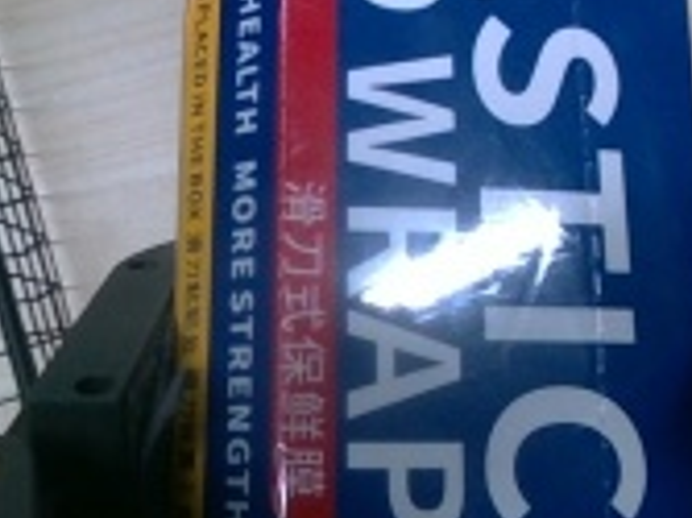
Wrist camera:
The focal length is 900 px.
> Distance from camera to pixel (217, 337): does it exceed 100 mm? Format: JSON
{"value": false}
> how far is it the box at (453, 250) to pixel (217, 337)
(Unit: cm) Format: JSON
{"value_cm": 2.1}
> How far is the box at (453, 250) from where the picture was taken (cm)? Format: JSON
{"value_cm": 7.4}
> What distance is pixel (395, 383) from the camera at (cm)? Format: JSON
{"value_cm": 7.2}
